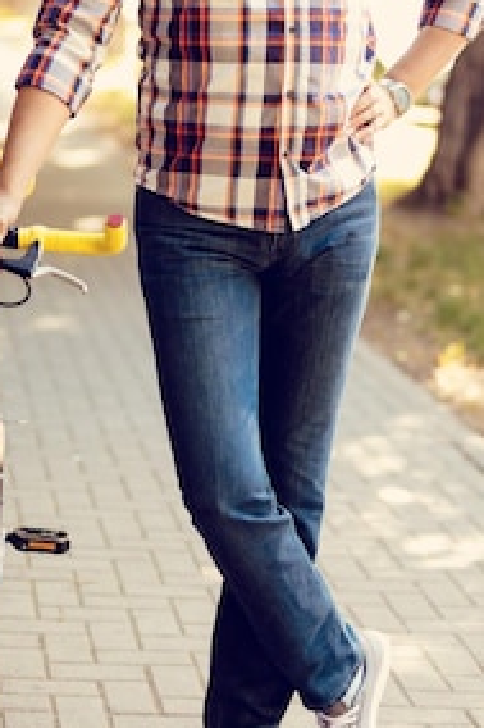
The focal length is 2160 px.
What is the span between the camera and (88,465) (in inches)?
295

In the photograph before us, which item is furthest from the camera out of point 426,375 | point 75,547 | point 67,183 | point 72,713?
point 67,183

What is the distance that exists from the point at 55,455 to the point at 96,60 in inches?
149

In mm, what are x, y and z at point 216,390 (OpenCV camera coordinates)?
(-47, 49, 3998)

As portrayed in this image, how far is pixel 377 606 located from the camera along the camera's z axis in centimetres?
606

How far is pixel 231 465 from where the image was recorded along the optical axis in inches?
158

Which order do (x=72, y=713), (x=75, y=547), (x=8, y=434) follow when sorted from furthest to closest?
(x=8, y=434) > (x=75, y=547) > (x=72, y=713)

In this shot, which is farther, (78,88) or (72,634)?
(72,634)

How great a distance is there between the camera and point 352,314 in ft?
13.7

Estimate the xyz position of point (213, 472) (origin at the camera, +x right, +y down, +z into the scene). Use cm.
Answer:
(-5, 20, 401)

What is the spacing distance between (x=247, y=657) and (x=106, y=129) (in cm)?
1803

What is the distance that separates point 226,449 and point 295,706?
137 centimetres

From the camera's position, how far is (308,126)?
4.01m

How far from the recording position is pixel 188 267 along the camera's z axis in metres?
4.00

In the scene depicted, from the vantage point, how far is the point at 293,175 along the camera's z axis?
13.1ft

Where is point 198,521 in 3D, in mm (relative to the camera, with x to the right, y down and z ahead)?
(-82, 294, 4079)

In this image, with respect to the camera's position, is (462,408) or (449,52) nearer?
(449,52)

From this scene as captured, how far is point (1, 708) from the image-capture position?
497 cm

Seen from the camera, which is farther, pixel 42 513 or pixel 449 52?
pixel 42 513

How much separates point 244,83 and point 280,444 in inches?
29.3

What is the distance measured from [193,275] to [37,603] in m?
2.04

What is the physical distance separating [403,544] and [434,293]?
195 inches

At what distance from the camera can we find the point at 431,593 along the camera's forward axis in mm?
6220
